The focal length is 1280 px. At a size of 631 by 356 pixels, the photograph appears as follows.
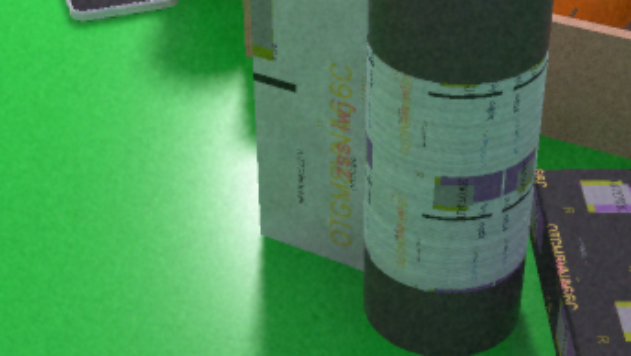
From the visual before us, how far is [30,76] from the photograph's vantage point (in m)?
0.80

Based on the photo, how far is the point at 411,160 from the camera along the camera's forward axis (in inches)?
21.30

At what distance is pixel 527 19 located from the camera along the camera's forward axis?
50.3 centimetres

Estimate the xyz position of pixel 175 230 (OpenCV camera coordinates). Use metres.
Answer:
(-0.074, 0.028, 0.679)

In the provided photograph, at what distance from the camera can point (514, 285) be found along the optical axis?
595mm

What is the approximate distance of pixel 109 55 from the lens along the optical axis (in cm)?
82.3

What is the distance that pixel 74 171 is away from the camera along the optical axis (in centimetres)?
72.2

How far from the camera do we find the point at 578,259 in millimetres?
598

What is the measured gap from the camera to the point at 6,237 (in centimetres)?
67.5

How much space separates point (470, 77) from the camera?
510mm
